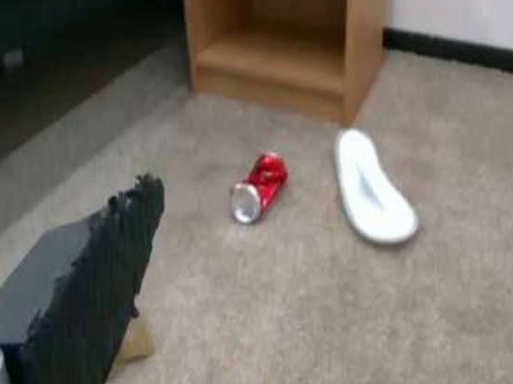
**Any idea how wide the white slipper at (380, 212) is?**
It measures about 8.7 cm.

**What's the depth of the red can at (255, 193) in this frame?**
Depth: 75.0 cm.

